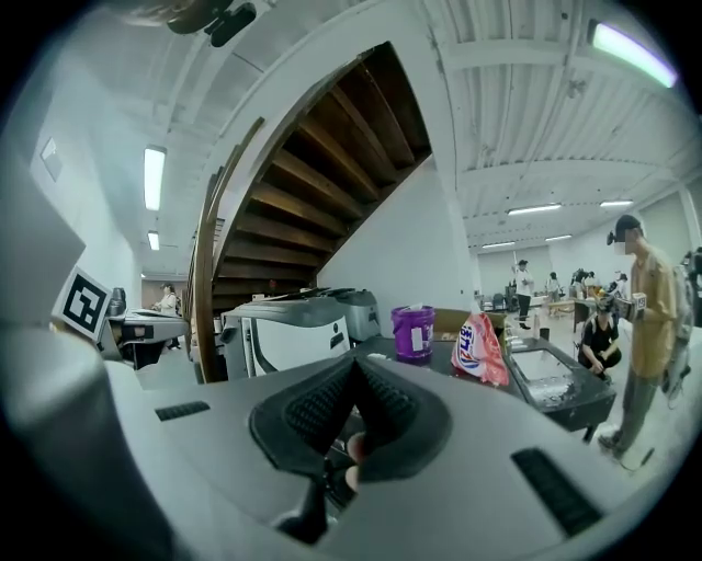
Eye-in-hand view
Say whether the spot at x=339, y=252 sits closer to the lens than the spot at x=355, y=133 does. Yes or no? -> no
depth from camera for the spot at x=365, y=167 -> approx. 138 centimetres
Which of these two is further from the camera: the spot at x=366, y=217, the spot at x=360, y=136? -> the spot at x=366, y=217
Find the depth of the spot at x=444, y=191. -> approx. 147 centimetres
Distance of the spot at x=459, y=308 from the lens? -> approx. 142 centimetres
